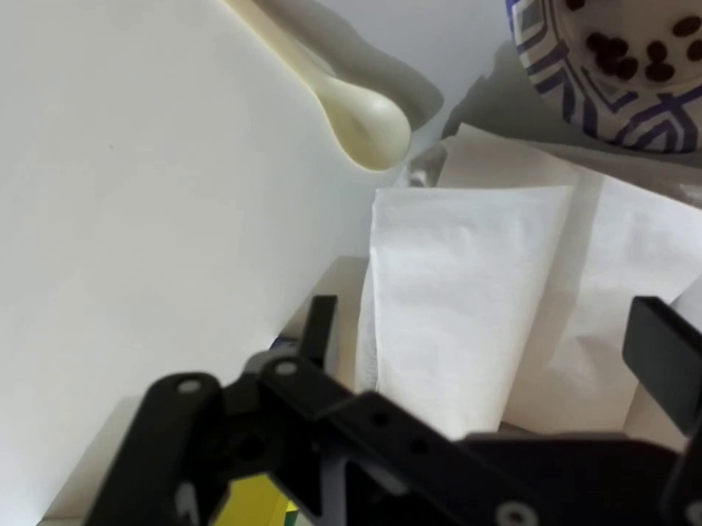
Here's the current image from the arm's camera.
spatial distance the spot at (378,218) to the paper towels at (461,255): 3.2 cm.
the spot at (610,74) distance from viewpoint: 25.3 cm.
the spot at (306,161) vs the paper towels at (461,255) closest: The paper towels at (461,255).
